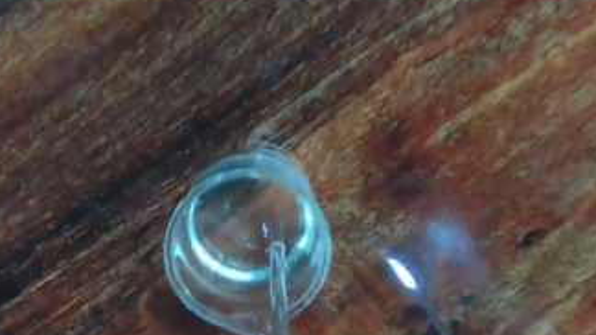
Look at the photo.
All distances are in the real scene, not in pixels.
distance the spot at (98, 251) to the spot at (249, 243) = 9.9 cm
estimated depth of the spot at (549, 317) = 55.2 cm
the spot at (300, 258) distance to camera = 49.8 cm
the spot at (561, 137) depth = 53.3 cm
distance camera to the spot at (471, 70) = 52.5 cm
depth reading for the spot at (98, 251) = 53.3 cm
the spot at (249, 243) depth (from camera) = 52.4 cm
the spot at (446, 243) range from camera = 54.2 cm
